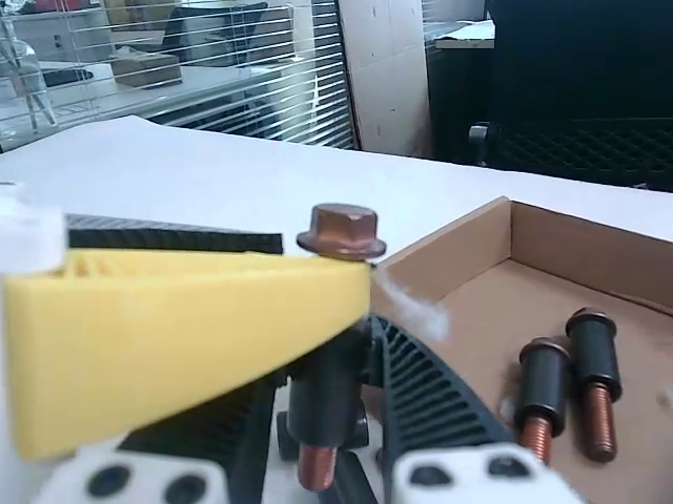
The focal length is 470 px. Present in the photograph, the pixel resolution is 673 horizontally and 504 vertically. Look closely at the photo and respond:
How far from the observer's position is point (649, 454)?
6.95 inches

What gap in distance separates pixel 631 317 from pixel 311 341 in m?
0.214

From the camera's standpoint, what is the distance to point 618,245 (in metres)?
0.254

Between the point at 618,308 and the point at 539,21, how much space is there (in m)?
0.547

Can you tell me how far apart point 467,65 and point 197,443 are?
149.6 cm

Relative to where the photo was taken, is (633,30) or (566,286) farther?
(633,30)

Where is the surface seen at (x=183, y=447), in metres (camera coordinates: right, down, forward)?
(-0.028, 0.034, 0.083)

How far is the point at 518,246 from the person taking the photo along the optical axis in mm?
293

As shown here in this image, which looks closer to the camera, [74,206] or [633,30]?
[74,206]

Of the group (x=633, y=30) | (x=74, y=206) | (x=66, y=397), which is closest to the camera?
(x=66, y=397)

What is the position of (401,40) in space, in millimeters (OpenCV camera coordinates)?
(130, -507, 1136)

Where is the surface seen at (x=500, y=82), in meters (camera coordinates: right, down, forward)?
(0.230, -0.256, 0.715)

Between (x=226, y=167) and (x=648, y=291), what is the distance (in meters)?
0.419

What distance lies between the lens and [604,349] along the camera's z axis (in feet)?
0.661

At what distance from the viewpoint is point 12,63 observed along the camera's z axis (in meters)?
0.727

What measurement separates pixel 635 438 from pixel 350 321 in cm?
14.0

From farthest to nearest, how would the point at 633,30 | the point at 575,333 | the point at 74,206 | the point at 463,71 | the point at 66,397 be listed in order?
the point at 463,71 → the point at 633,30 → the point at 74,206 → the point at 575,333 → the point at 66,397

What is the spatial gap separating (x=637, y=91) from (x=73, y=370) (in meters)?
0.774

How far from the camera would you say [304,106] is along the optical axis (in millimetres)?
1180

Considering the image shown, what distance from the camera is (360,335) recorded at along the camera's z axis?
0.393 feet

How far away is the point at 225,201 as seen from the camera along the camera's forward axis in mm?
447

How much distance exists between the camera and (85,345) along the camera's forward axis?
0.067 metres
